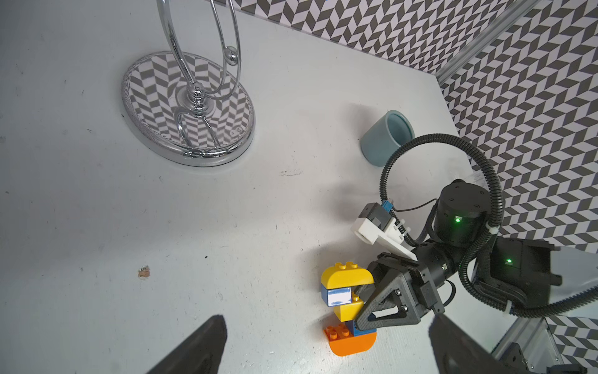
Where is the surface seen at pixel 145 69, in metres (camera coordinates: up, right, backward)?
(0.148, -0.207, -0.257)

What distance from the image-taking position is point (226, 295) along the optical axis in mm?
243

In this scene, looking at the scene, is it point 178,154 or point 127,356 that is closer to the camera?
point 127,356

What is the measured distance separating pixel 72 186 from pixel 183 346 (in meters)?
0.24

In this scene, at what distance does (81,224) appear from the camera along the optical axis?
0.20 meters

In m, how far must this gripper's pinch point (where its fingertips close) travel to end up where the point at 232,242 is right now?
0.20

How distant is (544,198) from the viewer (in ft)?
1.88

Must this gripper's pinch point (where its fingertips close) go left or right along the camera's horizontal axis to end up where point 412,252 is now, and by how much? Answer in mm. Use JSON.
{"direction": "right", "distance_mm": 142}

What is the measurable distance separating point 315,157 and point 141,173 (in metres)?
0.24

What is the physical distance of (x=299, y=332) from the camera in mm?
269

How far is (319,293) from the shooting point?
0.975 feet

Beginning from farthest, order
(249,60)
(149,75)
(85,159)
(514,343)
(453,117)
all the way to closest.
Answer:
(453,117)
(514,343)
(249,60)
(149,75)
(85,159)

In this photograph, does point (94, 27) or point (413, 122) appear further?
point (413, 122)

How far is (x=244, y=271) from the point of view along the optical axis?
260 mm

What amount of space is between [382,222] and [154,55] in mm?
358

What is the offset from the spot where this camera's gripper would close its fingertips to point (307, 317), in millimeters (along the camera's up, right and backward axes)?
(-98, -9, -185)

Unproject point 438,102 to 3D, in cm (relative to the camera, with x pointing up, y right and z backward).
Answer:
(28.7, 39.1, -66.5)

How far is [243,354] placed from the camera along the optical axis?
0.23 m

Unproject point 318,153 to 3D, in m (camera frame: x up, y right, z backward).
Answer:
(0.074, 0.008, -0.372)

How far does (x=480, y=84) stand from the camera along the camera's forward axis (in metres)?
0.66

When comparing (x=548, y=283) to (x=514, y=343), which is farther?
(x=514, y=343)

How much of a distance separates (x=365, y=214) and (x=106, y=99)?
1.112ft

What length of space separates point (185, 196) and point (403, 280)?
282 mm

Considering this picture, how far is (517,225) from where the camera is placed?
24.64 inches

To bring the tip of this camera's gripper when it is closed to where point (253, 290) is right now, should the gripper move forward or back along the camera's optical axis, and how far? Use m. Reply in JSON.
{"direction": "forward", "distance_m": 0.163}

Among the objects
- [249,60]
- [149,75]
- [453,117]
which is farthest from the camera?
[453,117]

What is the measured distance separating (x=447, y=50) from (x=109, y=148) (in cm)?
84.9
